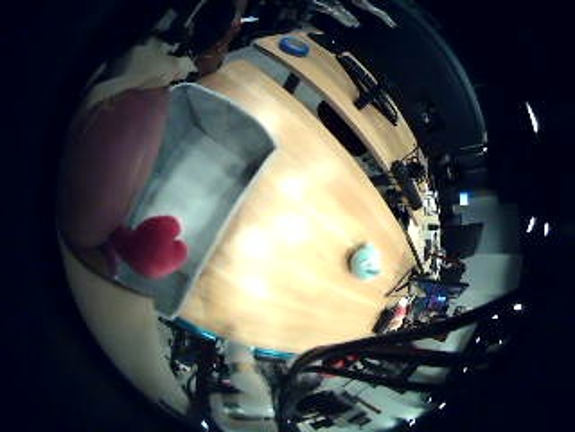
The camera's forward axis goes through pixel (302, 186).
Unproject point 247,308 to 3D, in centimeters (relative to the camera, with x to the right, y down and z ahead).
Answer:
(-14.5, 30.4, 28.5)

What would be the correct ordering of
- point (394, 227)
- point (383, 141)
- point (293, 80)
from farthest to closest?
point (293, 80)
point (394, 227)
point (383, 141)

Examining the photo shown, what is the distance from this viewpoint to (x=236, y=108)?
6.72 inches

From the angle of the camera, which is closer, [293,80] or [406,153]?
[406,153]

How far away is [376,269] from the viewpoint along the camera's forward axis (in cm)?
36.2

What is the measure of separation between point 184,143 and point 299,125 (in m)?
0.331

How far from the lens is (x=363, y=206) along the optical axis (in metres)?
0.489

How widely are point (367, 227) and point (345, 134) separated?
62.6cm

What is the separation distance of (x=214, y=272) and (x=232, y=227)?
12.4 centimetres

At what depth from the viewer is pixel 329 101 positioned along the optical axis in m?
0.401

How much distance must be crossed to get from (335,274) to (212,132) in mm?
538

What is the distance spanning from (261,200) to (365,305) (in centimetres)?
65.0

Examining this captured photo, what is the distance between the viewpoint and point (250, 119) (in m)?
0.180

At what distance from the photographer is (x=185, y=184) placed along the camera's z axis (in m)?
0.253

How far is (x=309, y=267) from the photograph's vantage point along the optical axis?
0.374 m

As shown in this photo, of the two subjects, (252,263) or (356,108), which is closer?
(252,263)

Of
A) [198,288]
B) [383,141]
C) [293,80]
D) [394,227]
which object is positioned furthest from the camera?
[293,80]

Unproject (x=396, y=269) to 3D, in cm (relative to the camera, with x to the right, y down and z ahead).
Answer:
(53.7, 40.1, 59.3)

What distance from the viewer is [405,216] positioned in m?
1.467

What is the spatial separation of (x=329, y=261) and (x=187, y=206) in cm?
42.8

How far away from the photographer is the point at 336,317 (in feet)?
1.330

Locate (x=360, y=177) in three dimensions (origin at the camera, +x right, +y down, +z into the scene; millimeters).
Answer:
(233, -76, 493)

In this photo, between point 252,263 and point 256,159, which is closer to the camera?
point 256,159
